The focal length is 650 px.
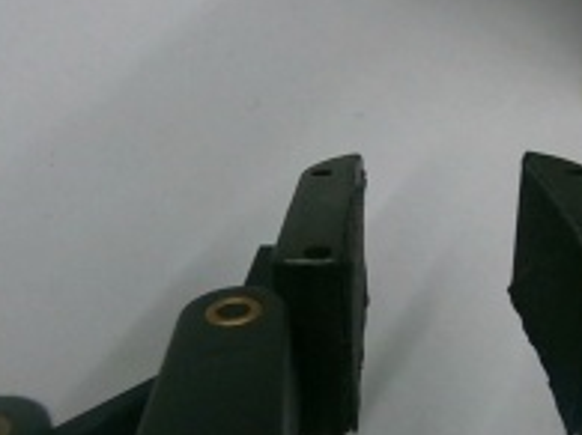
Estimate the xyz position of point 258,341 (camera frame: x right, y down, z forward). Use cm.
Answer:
(-0.3, 1.4, 7.4)

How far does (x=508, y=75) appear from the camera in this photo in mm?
170

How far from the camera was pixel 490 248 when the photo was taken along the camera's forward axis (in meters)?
0.147

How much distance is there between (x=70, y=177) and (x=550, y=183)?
10.2cm

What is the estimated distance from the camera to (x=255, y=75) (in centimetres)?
16.4

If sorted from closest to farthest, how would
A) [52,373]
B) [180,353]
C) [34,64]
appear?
1. [180,353]
2. [52,373]
3. [34,64]

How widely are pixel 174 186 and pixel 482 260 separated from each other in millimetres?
71

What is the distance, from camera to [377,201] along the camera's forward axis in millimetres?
151

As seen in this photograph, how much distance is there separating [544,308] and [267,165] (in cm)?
8.1

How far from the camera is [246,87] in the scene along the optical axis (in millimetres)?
162

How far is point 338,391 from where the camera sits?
0.086m

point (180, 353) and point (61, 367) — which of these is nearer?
point (180, 353)

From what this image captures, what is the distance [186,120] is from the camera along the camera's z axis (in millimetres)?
157

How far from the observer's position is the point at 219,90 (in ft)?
0.528

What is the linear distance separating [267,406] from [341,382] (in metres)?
0.023

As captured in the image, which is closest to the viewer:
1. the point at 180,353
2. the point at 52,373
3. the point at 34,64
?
the point at 180,353

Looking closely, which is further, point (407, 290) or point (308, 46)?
point (308, 46)

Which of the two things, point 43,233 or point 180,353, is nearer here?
point 180,353

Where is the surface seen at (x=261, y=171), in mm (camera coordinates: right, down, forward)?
(-6, -10, 152)

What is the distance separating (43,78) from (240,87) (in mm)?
43

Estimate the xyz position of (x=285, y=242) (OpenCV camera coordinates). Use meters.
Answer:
(0.000, 0.003, 0.087)

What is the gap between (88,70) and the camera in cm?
16.0
